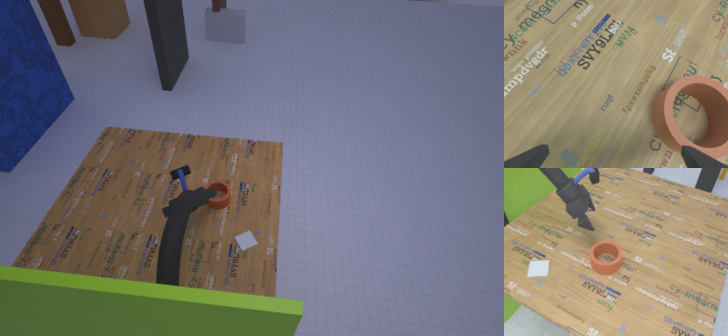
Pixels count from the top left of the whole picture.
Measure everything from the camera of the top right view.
Which way should I jog the tool to line it up with the roll of tape at x=714, y=109, left or right?
right
Along the gripper's pointing direction, would the roll of tape at x=714, y=109 lie beyond a 20 cm advance?
nope
